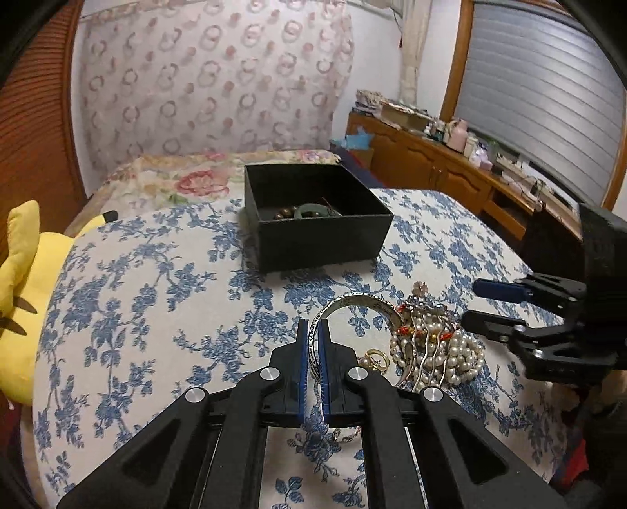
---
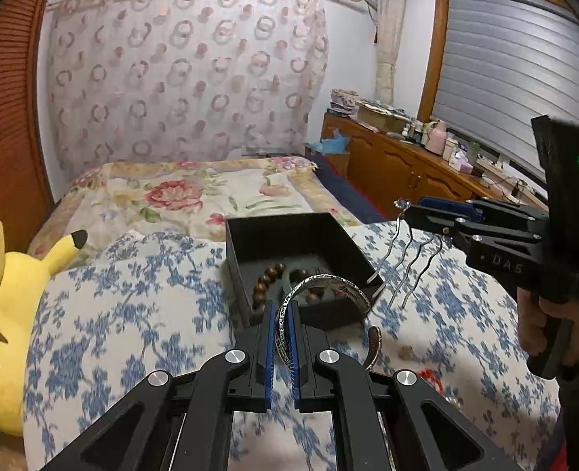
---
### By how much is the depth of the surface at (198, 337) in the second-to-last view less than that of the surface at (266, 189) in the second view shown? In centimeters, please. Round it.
94 cm

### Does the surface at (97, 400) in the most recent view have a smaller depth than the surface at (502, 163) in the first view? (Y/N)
Y

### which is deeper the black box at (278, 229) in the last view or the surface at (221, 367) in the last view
the black box at (278, 229) in the last view

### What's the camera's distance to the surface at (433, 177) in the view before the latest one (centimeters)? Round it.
135 cm

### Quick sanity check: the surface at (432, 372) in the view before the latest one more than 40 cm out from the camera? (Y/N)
N

